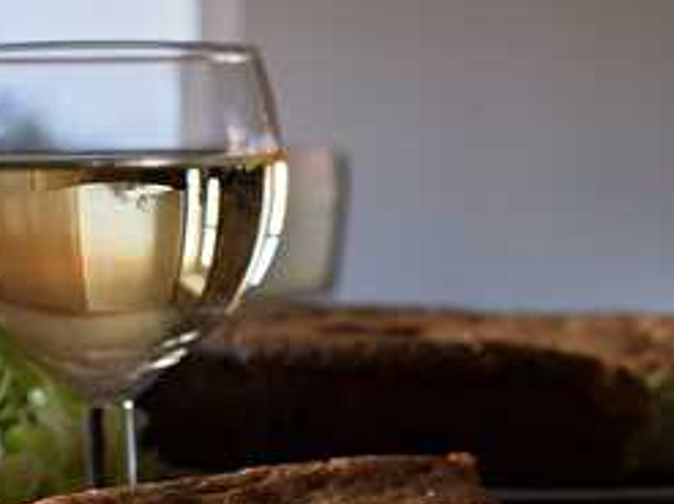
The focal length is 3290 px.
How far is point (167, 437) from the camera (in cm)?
77.2
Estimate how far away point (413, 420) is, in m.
0.767
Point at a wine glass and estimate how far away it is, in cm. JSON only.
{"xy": [102, 205], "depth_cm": 59.2}
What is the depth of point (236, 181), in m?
0.606
